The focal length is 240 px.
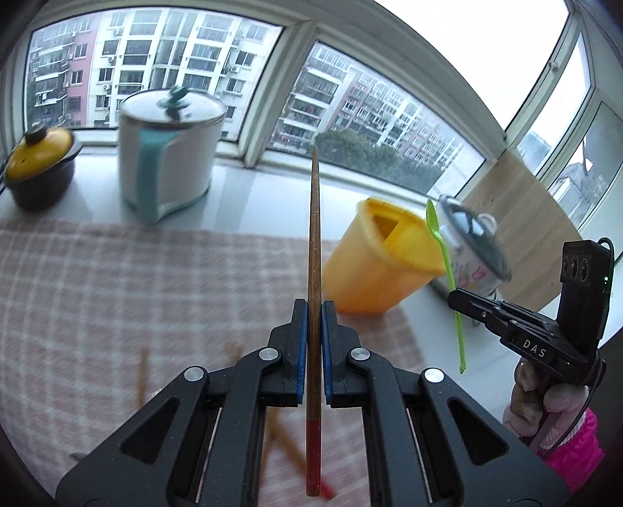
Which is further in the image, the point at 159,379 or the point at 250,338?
the point at 250,338

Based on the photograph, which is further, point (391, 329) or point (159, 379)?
point (391, 329)

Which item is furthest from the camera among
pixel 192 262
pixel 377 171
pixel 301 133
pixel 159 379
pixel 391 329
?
pixel 377 171

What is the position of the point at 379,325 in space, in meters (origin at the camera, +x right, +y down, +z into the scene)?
(0.108, 0.127, 0.360)

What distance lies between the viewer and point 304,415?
0.223 metres

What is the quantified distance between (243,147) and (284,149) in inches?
4.60

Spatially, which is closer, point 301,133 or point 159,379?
point 159,379

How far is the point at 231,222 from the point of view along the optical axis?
371mm

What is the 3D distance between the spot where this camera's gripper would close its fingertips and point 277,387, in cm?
6.5

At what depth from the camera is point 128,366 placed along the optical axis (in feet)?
0.560

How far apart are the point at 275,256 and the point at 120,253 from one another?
23.2 centimetres

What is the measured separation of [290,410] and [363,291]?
17.2 cm

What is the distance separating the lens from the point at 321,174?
1.958 feet

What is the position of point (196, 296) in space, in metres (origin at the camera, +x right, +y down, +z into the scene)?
(-0.141, 0.061, 0.265)

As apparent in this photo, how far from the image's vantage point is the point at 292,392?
6.6 cm

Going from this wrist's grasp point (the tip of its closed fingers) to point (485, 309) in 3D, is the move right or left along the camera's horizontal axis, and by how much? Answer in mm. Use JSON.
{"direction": "right", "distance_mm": 142}

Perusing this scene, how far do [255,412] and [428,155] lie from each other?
0.841 metres

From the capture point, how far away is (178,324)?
231mm

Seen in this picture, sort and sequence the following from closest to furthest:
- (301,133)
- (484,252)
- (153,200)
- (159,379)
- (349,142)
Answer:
(159,379), (153,200), (484,252), (301,133), (349,142)

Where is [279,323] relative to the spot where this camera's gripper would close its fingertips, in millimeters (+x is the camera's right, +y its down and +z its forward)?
(-42, 62, 162)

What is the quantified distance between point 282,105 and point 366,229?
33.7cm

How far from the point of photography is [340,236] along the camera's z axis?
1.543ft

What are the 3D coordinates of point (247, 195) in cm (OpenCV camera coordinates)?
(-12.1, -9.4, 43.4)

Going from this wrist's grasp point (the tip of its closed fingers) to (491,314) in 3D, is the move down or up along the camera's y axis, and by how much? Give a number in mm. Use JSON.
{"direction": "down", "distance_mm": 20}

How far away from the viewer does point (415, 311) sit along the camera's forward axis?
0.419 meters

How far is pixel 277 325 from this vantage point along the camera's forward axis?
0.948 ft

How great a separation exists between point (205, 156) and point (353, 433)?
1.373ft
